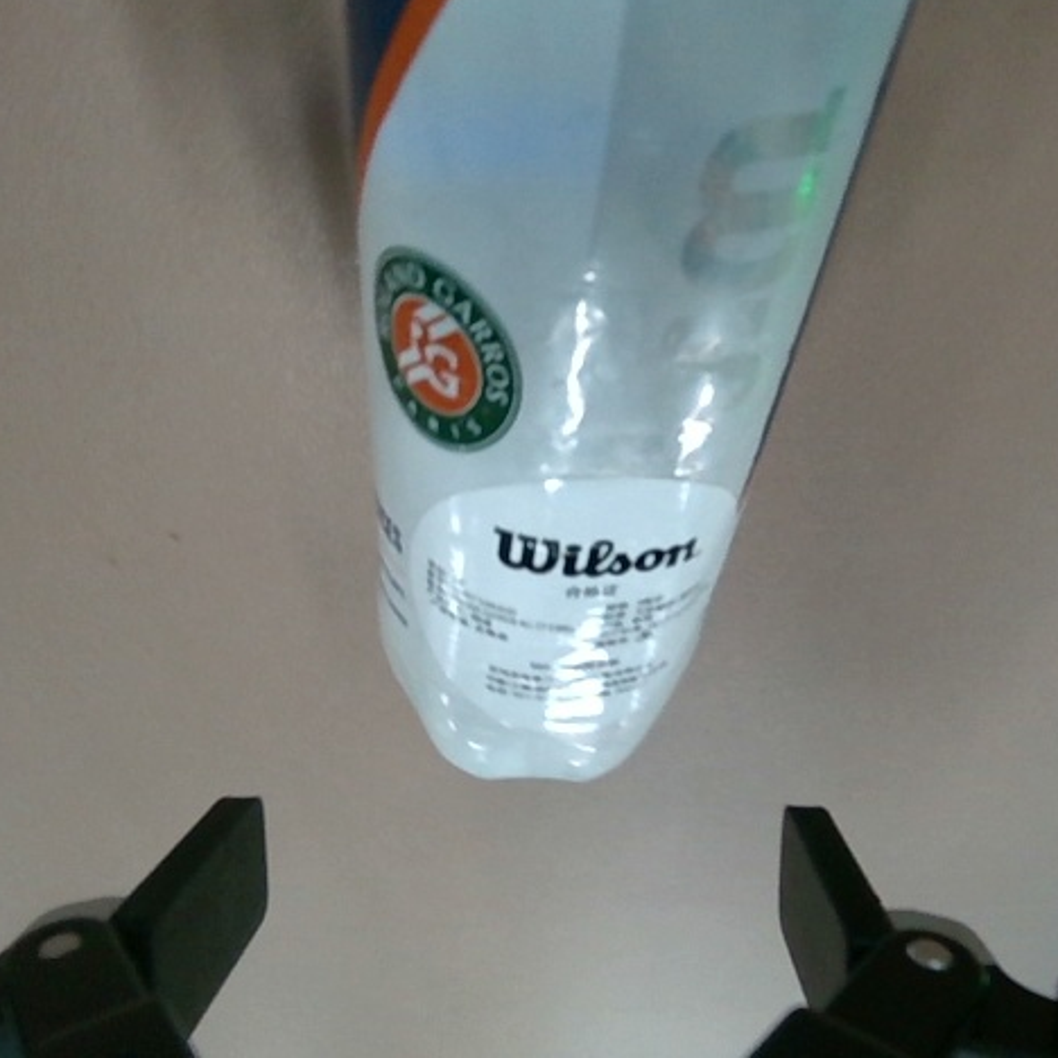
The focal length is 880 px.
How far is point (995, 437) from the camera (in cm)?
22.8
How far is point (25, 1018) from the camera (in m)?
0.091
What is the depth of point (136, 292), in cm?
18.4
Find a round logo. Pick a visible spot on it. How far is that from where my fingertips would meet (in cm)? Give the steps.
Where the fingertips would meet: pixel (524, 856), depth: about 16.4 cm
Round logo: pixel (448, 358), depth: about 12.0 cm
Forward = object depth - fingertip depth = 12.0 - 16.4 = -4.4 cm
Right of the fingertips: about -0.7 cm
Down from the fingertips: about -8.5 cm
Total distance = sqrt(forward^2 + right^2 + down^2) = sqrt((-4.4)^2 + (-0.7)^2 + (-8.5)^2) = 9.6 cm
